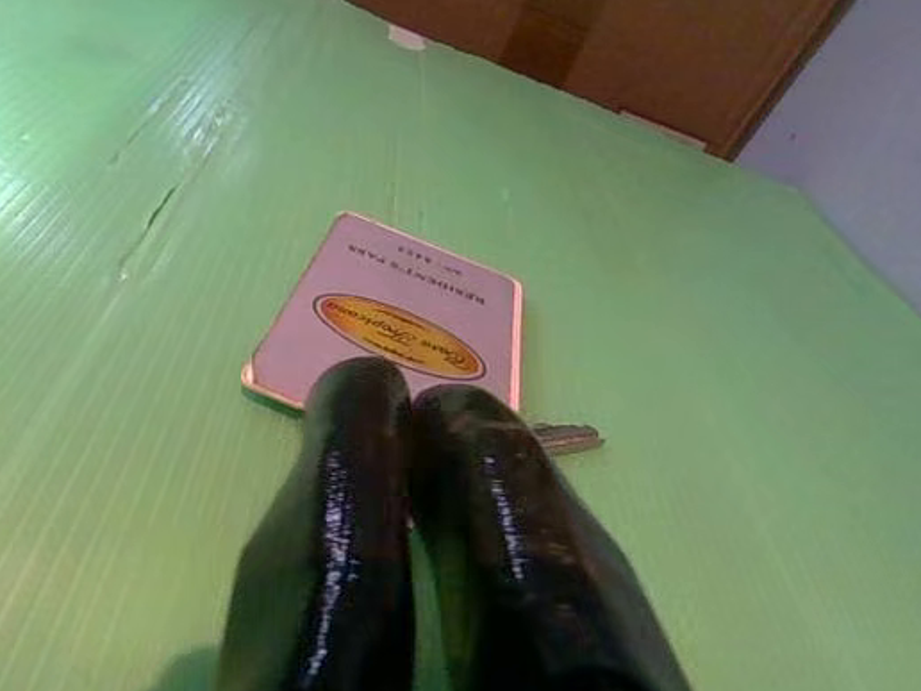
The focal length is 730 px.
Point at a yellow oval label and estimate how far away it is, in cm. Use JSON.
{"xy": [377, 327], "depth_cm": 16.9}
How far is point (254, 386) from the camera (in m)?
0.139
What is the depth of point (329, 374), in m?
0.113
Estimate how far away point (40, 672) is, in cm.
9.1
